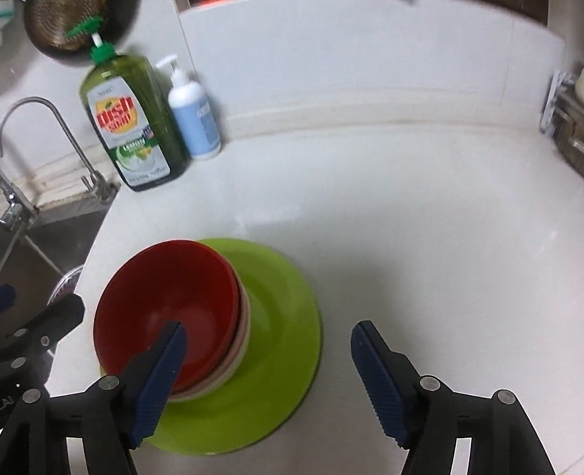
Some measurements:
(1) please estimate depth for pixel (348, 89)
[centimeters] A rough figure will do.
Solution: 42 centimeters
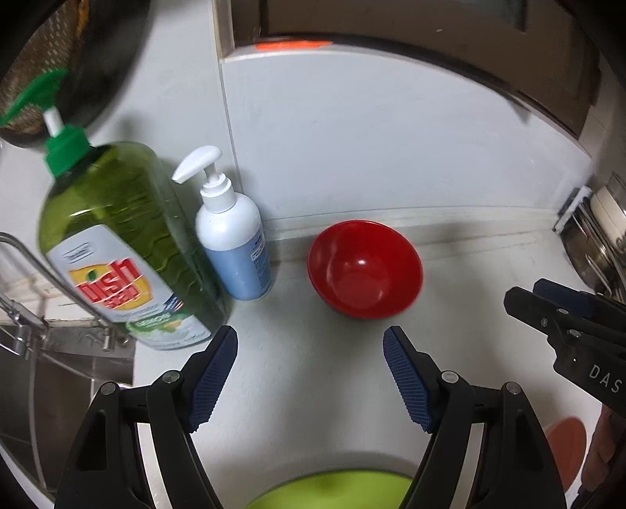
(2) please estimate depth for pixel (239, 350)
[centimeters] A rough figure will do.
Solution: 24 centimeters
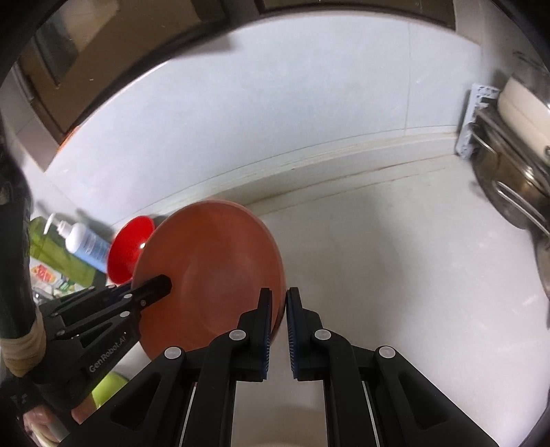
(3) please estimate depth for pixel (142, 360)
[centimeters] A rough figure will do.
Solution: 22 centimeters
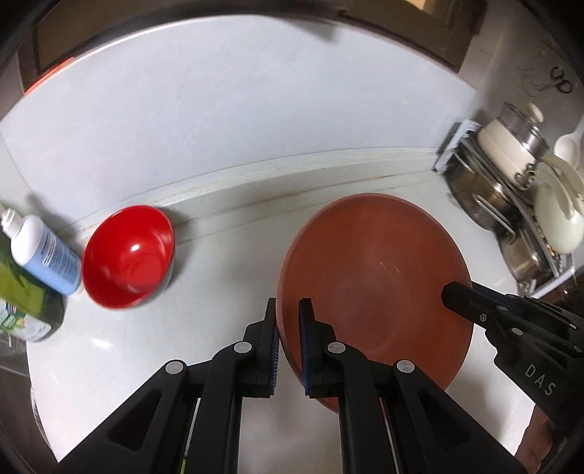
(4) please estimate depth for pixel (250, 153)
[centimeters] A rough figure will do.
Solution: 24 centimeters
